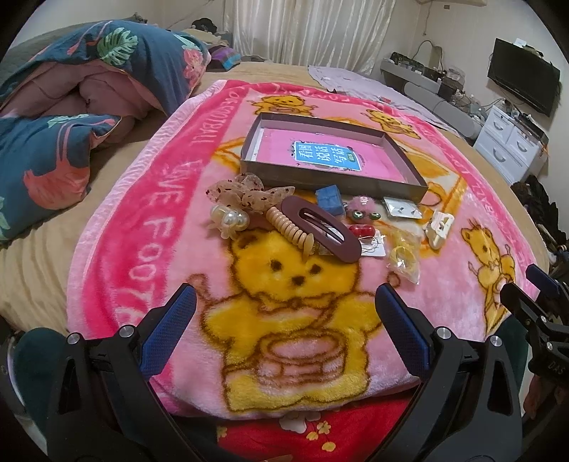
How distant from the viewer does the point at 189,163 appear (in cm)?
34.2

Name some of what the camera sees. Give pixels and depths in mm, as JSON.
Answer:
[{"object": "beaded wooden clip", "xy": [290, 227], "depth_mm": 238}, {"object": "pearl clip", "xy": [228, 219], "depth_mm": 223}, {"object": "lacy bow", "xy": [245, 194], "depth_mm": 239}, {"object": "small blue box", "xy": [329, 199], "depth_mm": 267}, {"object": "long brown oval clip", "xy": [324, 229], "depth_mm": 237}]

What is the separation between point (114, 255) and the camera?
199 millimetres

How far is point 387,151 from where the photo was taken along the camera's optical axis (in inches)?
17.37

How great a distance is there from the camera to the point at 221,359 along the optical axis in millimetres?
164

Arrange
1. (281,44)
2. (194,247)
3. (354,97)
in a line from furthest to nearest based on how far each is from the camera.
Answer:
(281,44) > (354,97) > (194,247)

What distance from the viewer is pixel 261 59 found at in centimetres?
195.0

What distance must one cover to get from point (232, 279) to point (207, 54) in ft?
2.248

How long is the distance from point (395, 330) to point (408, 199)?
0.296 metres

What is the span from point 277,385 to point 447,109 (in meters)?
2.316

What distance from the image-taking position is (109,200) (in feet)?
0.821

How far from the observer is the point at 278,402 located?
0.155m

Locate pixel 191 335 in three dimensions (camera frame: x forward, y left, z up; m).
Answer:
(0.170, 0.084, -0.099)

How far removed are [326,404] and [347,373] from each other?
0.042 meters

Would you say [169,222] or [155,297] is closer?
[155,297]

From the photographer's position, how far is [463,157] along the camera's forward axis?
57.3 cm

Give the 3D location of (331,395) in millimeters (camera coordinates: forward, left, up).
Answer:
(161, -46, -162)

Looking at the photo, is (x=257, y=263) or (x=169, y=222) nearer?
(x=257, y=263)
